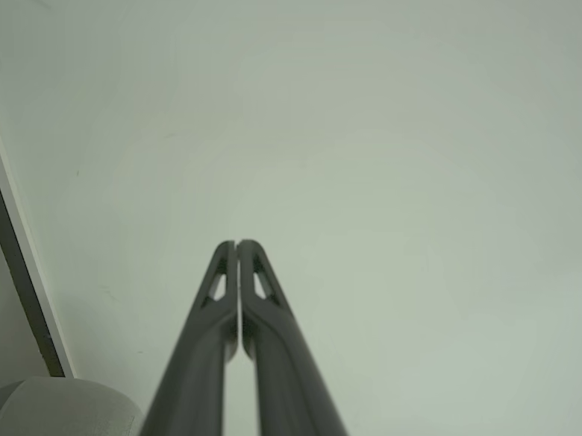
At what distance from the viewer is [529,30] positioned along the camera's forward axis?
1.958 feet

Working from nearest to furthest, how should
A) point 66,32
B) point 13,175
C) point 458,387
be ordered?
1. point 66,32
2. point 13,175
3. point 458,387

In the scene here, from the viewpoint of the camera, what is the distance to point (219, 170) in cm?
64.5

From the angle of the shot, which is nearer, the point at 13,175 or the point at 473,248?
the point at 13,175

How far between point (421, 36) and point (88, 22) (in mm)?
506

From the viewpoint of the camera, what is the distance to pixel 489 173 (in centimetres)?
70.6

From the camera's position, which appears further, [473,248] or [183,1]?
[473,248]

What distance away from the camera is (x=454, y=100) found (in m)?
0.637

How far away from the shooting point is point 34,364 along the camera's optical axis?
77.3 centimetres

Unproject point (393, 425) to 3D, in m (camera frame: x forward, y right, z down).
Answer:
(1.047, 0.283, 0.579)

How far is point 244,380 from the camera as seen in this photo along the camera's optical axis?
873 mm

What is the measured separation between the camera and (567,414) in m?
1.078

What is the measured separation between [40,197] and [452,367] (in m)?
1.008

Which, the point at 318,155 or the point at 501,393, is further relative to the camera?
the point at 501,393

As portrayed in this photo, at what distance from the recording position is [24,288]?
70.5 centimetres

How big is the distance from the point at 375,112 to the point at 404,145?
0.082 m

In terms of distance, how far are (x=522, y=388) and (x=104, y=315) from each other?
3.485ft

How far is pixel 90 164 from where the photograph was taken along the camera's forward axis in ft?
1.995

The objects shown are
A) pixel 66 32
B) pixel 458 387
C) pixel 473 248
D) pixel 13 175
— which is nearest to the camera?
pixel 66 32

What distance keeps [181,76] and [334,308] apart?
1.869 feet

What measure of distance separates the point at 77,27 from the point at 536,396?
1.326 m

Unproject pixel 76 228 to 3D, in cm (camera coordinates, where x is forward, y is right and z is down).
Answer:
(66.3, -42.2, 2.0)

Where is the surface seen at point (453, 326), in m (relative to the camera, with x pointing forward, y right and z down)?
(0.882, 0.364, 0.247)
